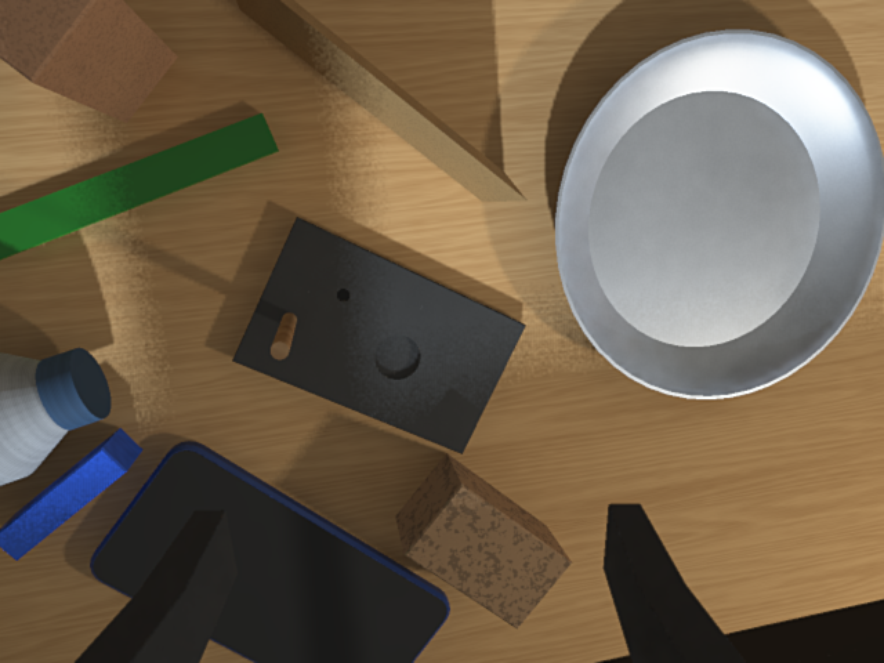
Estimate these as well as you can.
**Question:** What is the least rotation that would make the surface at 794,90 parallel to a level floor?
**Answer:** 33 deg

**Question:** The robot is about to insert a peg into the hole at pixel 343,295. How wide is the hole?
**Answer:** 6 millimetres

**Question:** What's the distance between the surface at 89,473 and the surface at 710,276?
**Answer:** 295 millimetres

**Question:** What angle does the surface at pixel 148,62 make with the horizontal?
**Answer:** 90 deg

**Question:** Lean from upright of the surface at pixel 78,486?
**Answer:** 90 deg

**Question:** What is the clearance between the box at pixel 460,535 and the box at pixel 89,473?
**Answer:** 121 millimetres

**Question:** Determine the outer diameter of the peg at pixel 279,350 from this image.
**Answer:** 6 millimetres

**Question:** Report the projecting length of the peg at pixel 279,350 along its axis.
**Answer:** 64 millimetres

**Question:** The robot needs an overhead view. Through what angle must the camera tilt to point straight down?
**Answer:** 15 deg

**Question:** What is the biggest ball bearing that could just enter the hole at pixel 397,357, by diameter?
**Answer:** 21 millimetres

